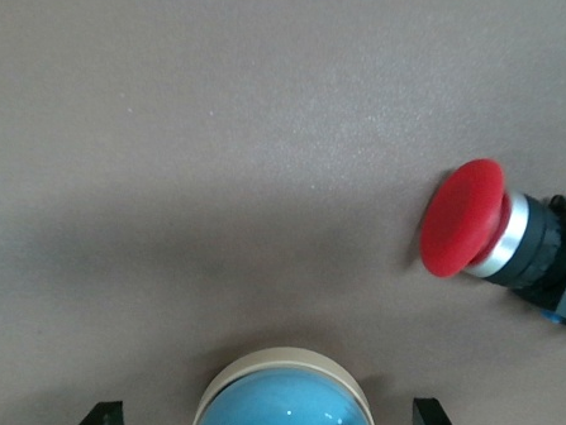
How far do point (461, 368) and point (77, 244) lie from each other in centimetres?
13.9

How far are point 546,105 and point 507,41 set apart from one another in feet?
0.08

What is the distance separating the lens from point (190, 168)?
164mm

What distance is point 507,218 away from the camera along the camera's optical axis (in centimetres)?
13.2

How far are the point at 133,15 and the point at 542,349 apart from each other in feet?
0.59

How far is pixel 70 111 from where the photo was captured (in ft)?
0.53

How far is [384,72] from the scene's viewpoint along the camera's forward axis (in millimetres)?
162

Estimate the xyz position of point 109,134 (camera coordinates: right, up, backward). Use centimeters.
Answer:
(-5.7, 2.5, -16.3)

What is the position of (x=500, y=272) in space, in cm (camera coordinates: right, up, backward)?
(6.3, -1.7, -13.8)

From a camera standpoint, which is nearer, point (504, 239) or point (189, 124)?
point (504, 239)

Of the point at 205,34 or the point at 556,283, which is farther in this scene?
the point at 205,34

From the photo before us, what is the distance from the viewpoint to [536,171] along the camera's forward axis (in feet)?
0.54

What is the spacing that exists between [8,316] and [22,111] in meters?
0.07

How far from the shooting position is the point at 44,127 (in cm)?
16.3

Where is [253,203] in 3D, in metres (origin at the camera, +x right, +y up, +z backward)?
(-0.010, 0.003, -0.165)

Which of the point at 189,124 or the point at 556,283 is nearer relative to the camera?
the point at 556,283

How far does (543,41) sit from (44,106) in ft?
0.55

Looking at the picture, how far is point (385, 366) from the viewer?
16.9 centimetres

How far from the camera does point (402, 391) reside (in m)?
0.17

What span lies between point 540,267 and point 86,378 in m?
0.15

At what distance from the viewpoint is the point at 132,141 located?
0.16 meters
